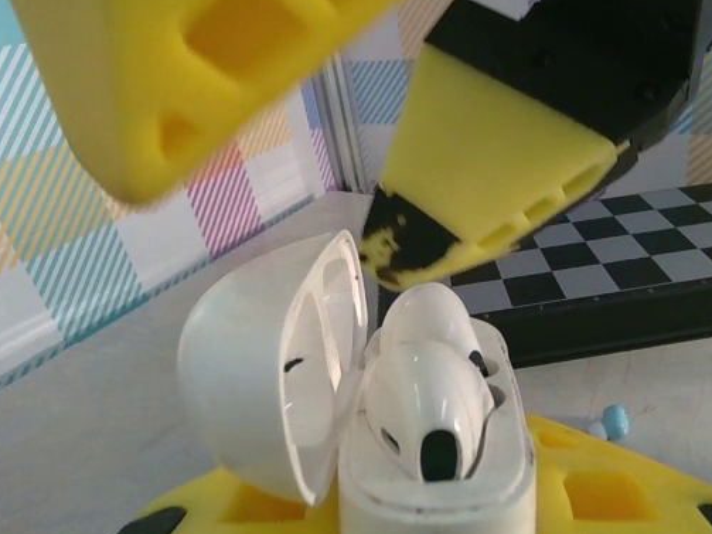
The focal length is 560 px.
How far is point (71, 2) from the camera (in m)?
0.044
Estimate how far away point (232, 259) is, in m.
0.633
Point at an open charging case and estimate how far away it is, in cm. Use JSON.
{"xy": [436, 478], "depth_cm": 5.2}
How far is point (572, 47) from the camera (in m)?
0.130
